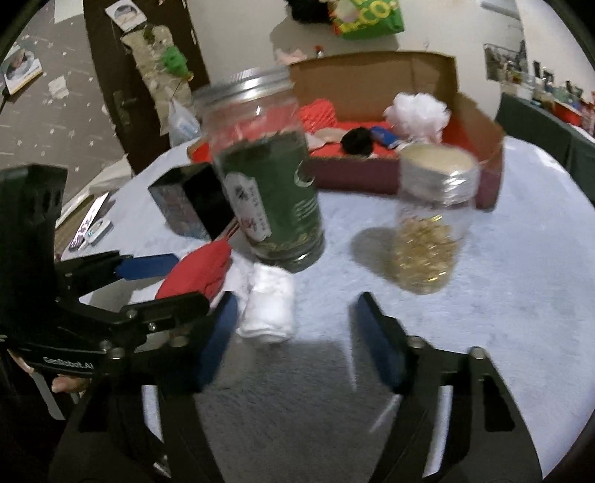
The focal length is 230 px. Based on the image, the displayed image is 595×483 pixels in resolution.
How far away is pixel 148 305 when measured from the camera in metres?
0.103

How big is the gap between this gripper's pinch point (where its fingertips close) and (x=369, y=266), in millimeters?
53

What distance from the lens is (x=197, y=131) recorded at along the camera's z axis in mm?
1143

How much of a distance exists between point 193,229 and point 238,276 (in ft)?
0.259

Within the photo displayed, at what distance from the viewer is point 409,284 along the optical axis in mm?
122

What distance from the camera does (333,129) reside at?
1.076 feet

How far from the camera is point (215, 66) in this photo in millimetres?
1215

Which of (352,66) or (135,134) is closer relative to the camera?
(352,66)

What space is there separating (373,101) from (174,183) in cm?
36.0

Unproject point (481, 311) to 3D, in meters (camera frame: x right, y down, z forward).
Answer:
(0.108, 0.044, 0.096)

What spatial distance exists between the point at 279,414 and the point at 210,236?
0.531 ft

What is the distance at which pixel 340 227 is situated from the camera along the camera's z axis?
179mm

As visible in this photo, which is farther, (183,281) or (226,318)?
(183,281)

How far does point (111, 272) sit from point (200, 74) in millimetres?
1668

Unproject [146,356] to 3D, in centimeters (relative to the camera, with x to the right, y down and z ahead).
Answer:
(-5.5, 4.4, 6.3)

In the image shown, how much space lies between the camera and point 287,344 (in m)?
0.117

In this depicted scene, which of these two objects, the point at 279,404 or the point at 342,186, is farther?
the point at 342,186

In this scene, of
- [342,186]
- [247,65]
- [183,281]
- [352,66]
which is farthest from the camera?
[247,65]

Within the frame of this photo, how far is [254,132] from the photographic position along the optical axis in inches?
3.87

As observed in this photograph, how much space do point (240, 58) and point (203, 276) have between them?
1.566m

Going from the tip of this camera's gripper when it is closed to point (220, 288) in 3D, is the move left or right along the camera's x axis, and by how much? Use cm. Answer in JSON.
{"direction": "left", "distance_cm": 5.6}

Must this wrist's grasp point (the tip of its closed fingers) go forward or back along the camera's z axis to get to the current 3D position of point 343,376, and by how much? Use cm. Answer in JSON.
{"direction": "back", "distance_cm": 3.3}

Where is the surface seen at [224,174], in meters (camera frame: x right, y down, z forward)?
(-0.039, -0.034, 0.117)

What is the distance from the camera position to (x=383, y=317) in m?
0.090

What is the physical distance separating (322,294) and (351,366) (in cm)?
4.9

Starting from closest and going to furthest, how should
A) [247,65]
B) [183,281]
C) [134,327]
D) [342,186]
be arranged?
[134,327] → [183,281] → [342,186] → [247,65]

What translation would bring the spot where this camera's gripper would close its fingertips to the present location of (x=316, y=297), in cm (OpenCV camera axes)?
(1.2, 0.0, 0.8)
